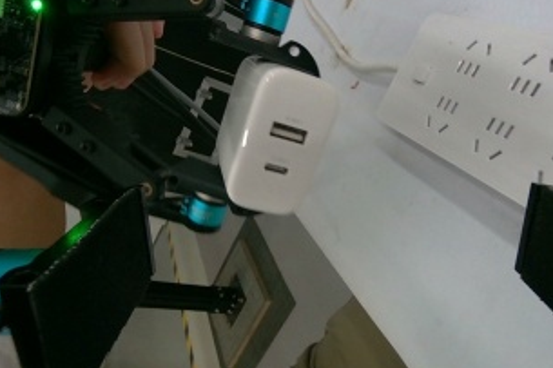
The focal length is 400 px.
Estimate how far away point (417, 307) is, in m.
0.267
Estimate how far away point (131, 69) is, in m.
0.185
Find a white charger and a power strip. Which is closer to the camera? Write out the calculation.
White charger: pixel (280, 115), depth: about 12.8 cm
Power strip: pixel (541, 107), depth: about 20.3 cm
Depths: 12.8 < 20.3
Answer: white charger
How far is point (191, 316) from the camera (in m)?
2.463
